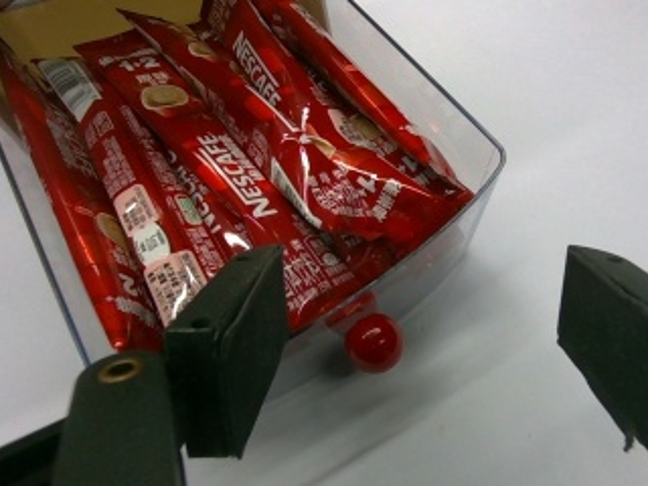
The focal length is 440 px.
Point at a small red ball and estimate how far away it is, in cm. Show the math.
Position in the image: (373, 337)
Edge pixels: (363, 319), (388, 369)
Size in the image = sqrt((388 - 363)^2 + (369 - 319)^2) = 56 px
True size: about 1.6 cm
Depth = focal length * true size / size in the image = 440 * 1.6 / 56 = 12.6 cm
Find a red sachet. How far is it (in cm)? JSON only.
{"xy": [94, 235], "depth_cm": 12.1}
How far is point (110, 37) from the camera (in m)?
0.17
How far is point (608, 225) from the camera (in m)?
0.19
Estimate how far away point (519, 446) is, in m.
0.14
